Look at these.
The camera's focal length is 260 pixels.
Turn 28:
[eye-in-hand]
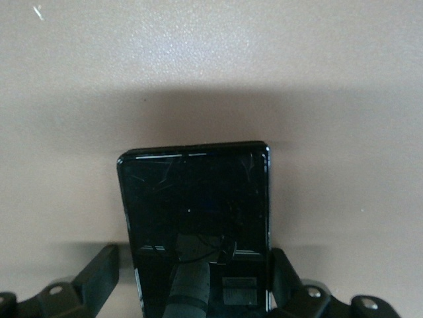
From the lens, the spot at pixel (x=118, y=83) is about 5 in away.
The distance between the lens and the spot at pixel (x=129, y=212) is 5 in.
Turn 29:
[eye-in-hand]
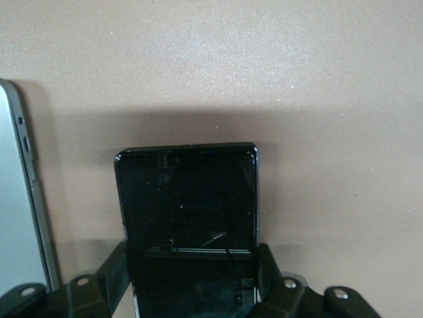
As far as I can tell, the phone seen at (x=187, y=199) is 5 in from the camera.
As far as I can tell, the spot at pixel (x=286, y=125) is 5 in from the camera.
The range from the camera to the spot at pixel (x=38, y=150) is 6 in.
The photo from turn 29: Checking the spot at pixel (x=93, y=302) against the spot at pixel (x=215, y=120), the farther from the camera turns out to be the spot at pixel (x=215, y=120).
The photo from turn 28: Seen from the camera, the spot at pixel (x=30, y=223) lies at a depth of 5 in.
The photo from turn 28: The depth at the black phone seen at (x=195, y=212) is 5 in.
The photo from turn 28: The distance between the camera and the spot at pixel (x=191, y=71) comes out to 5 in.
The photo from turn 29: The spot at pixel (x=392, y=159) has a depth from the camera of 5 in.
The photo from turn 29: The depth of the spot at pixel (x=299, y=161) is 5 in.
